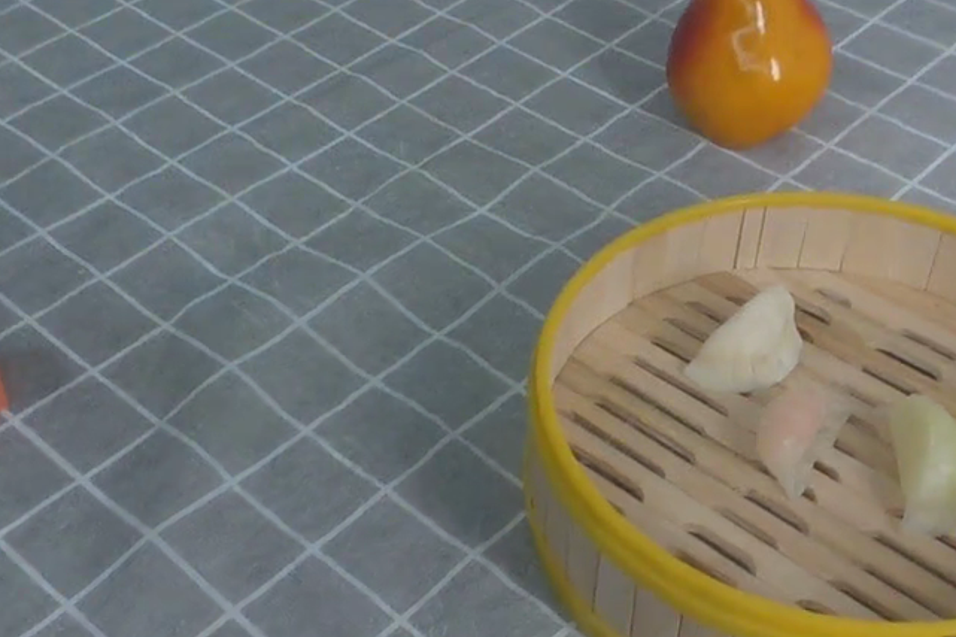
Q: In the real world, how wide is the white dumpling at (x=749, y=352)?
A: 3.2 cm
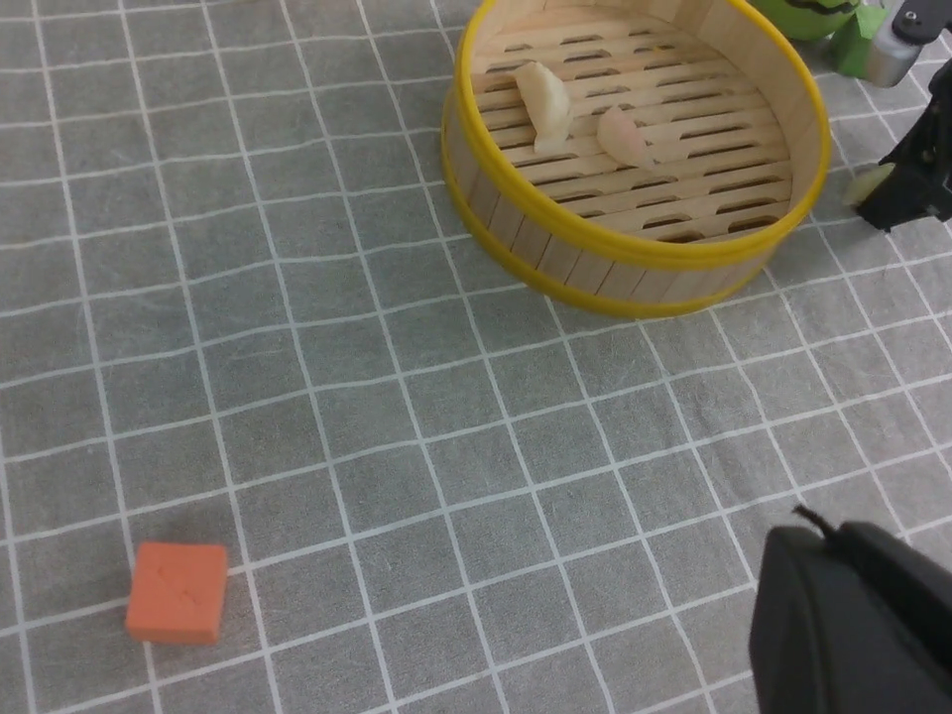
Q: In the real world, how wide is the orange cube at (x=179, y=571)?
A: 3.7 cm
